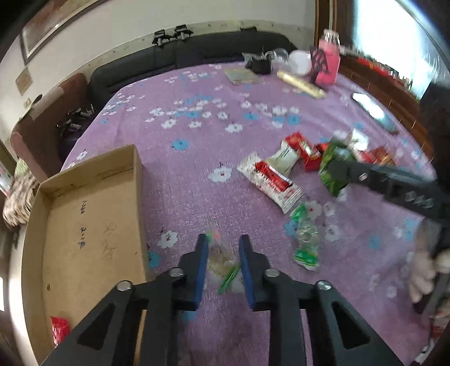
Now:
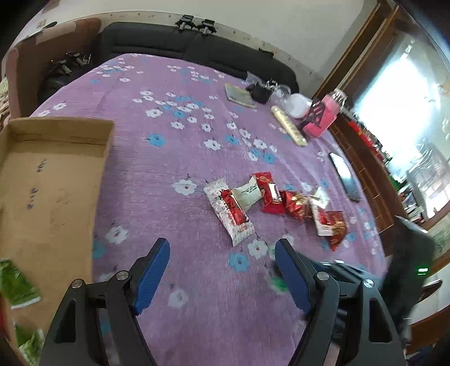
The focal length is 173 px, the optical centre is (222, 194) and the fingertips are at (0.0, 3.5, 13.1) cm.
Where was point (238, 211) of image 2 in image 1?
[277, 177]
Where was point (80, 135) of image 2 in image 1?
[108, 169]
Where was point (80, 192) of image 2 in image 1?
[123, 215]
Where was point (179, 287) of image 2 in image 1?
[240, 270]
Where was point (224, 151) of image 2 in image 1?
[247, 129]
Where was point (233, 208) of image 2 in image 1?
[272, 176]
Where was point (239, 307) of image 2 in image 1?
[306, 276]
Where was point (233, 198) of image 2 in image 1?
[269, 167]
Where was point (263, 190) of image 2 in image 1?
[299, 151]
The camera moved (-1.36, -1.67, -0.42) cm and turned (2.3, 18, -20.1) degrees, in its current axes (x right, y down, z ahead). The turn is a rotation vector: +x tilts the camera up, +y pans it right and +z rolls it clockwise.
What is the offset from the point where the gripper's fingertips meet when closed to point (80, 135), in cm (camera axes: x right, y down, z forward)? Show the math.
Match in image 1: (108, 169)
Lens distortion: too large to triangulate
Estimated depth ≈ 15.2 cm
Right of the camera ≈ -17.6 cm
Down from the camera ≈ -7.3 cm
Offset = (right, down, depth) − fingertips = (-17.6, -7.3, 15.2) − (0.0, 3.5, 13.1) = (-17.6, -10.8, 2.1) cm
Between the fingers? no
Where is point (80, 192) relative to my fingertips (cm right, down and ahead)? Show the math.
Match in image 1: (123, 215)
Lens distortion: too large to triangulate
Estimated depth ≈ 13.5 cm
Right of the camera ≈ -14.7 cm
Down from the camera ≈ -0.2 cm
Offset = (right, down, depth) − fingertips = (-14.7, -0.2, 13.5) − (0.0, 3.5, 13.1) = (-14.7, -3.7, 0.4) cm
Between the fingers? no
